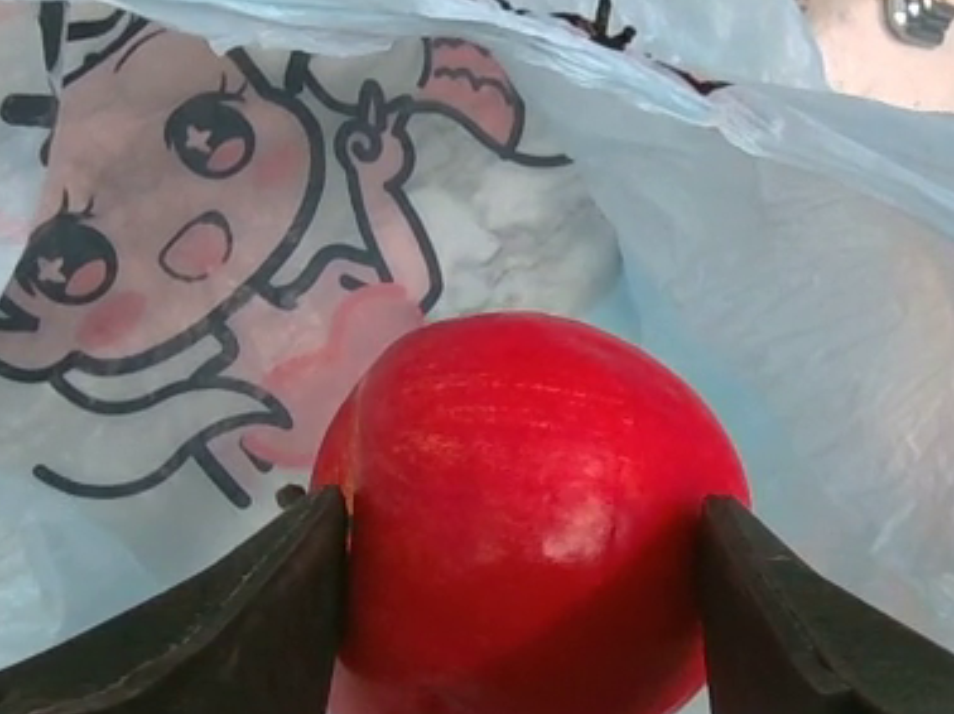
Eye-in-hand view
Operator: which direction does the red apple need to be dragged to reach the bag at pixel (165, 107), right or left?
Robot: left
Operator: To reach where the red apple sits, must the bag at pixel (165, 107) move closer to the camera or farther from the camera?
Robot: closer
